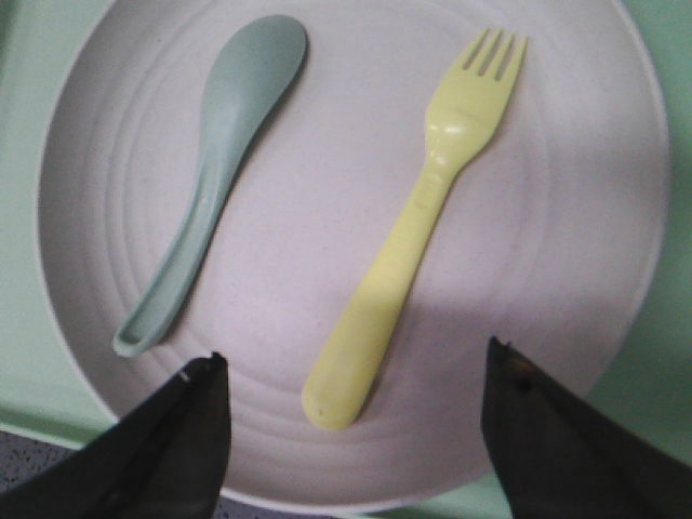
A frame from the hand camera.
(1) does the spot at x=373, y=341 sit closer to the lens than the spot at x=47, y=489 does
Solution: No
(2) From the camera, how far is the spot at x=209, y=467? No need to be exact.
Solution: Approximately 10 cm
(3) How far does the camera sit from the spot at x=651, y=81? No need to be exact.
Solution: Approximately 16 cm
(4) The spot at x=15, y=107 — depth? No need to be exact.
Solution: Approximately 26 cm
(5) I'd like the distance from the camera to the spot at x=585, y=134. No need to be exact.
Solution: Approximately 18 cm
